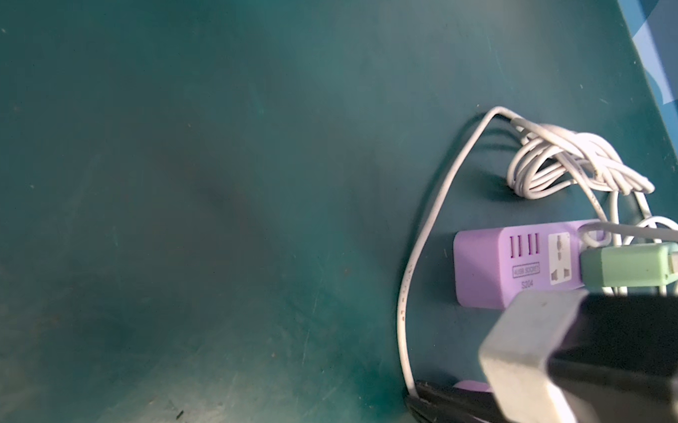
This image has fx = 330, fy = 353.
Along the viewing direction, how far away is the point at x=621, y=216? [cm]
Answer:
40.8 cm
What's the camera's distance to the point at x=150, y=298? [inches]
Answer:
4.7 in
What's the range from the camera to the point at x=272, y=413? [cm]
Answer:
14.2 cm
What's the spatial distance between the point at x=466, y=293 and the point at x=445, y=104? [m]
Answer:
0.116 m
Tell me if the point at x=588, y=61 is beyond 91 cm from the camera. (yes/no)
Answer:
No
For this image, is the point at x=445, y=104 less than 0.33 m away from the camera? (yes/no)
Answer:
Yes
